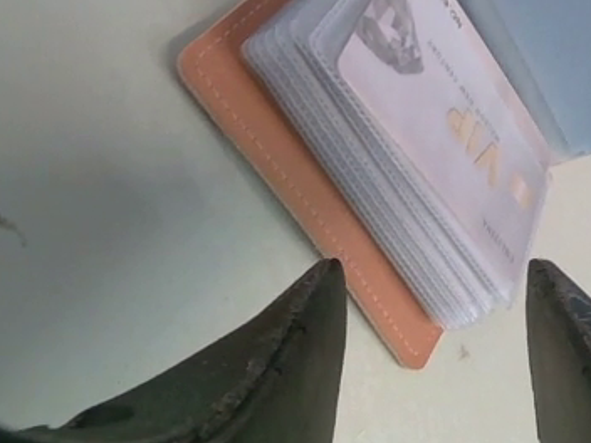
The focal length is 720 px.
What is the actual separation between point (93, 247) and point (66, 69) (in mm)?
35

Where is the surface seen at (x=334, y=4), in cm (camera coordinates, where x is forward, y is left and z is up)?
(16.1, -0.9, 4.9)

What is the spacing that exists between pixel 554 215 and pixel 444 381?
0.261ft

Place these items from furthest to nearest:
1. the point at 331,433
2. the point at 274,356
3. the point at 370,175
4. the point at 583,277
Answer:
the point at 583,277, the point at 370,175, the point at 331,433, the point at 274,356

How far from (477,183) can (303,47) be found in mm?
62

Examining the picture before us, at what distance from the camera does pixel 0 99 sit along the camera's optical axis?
14.2cm

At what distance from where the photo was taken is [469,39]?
193 mm

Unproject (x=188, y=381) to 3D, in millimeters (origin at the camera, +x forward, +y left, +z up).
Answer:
(90, 12, -19)

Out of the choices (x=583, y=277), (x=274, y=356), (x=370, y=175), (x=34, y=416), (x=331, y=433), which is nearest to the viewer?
(x=274, y=356)

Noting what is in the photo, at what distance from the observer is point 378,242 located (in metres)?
0.184

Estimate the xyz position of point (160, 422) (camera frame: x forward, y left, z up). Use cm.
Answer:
(7.5, 1.2, -1.9)

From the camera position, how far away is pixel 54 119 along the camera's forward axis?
5.81 inches

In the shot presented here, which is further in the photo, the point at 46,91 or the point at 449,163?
the point at 449,163

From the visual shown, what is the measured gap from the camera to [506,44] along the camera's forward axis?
0.669 ft

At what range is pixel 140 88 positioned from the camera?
158mm

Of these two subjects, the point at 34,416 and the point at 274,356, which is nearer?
the point at 274,356

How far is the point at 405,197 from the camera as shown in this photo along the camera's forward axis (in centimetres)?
17.3

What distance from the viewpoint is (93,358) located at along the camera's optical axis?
0.492 feet

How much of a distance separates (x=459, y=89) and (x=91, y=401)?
11.3 cm

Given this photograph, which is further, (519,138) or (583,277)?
(583,277)

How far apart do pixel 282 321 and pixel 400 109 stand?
7.6 cm

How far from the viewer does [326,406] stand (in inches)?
4.67
